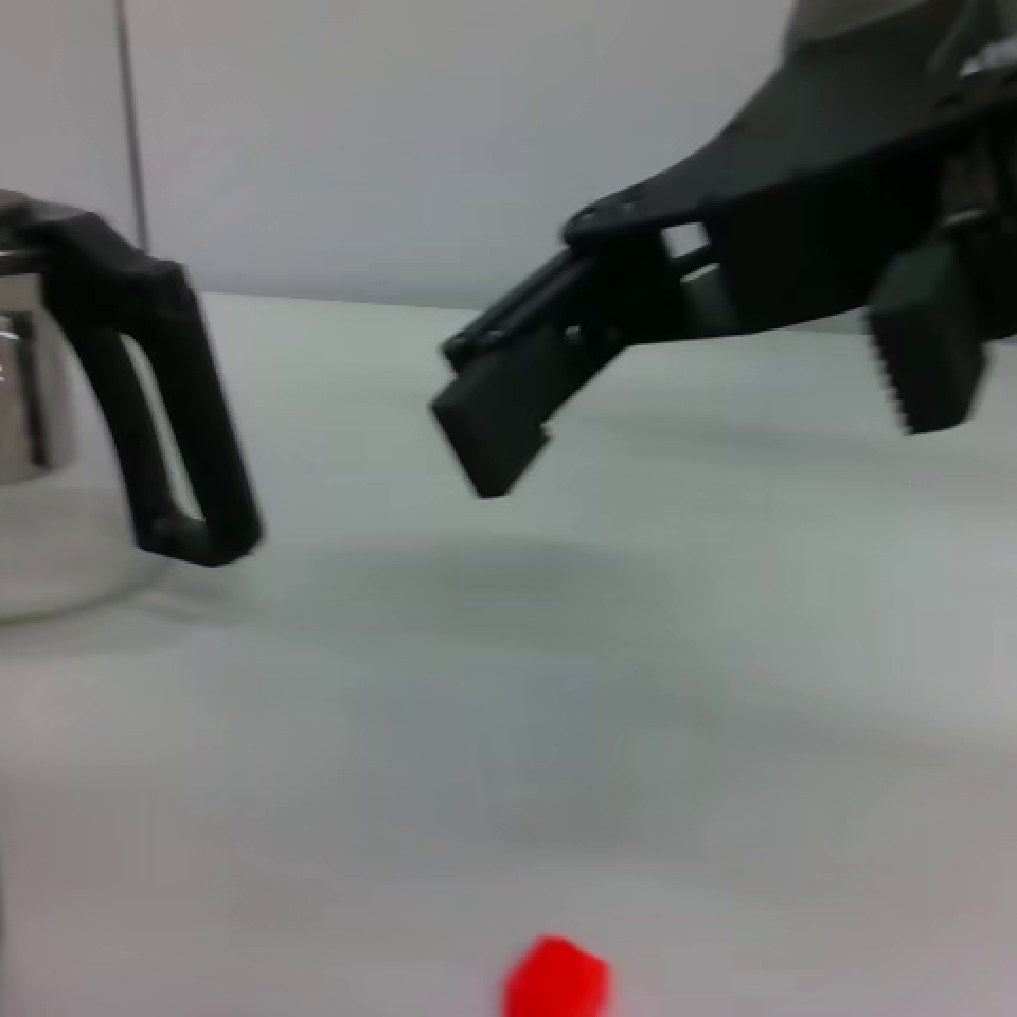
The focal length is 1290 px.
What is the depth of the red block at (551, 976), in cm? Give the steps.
Actual size ≈ 2.1 cm
Edge pixels: (507, 976), (613, 976)
Size in the image = 613 - 507 = 106 px
Depth = focal length × actual size / size in the image = 1290 × 2.1 / 106 = 25.6 cm
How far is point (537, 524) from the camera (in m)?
0.480
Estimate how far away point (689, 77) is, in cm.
71.1
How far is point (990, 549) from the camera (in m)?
0.460
